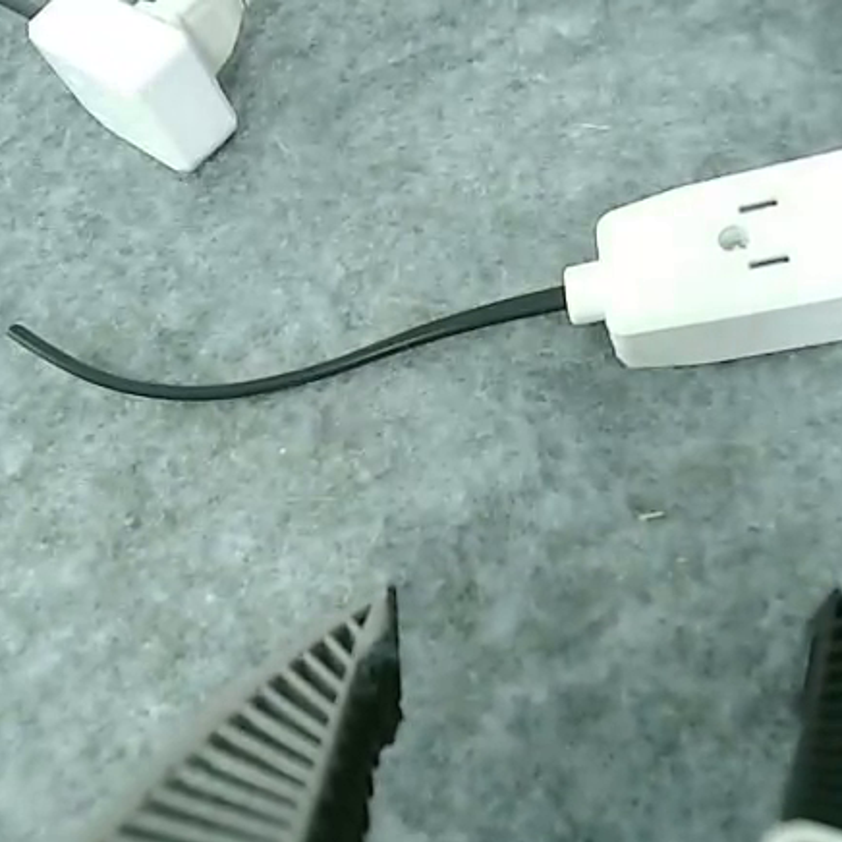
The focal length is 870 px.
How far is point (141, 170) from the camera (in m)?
0.219
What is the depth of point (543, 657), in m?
0.155
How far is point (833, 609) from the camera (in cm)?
11.2
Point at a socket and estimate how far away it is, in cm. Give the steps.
Pixel: (740, 261)
Edges: (707, 182), (747, 355)
Apparent size = sqrt((747 - 707)^2 + (355 - 182)^2) = 178 px
Real size ≈ 3.3 cm
Distance = focal length * real size / apparent size = 870 * 3.3 / 178 = 16.1 cm
